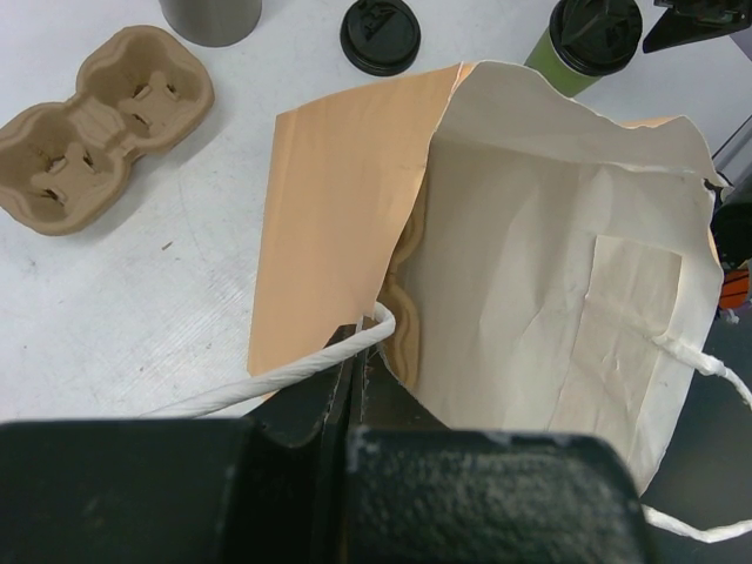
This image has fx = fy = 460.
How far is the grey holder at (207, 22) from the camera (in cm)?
46.0
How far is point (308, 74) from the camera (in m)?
0.504
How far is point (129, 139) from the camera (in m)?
0.422
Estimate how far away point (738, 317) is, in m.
0.563
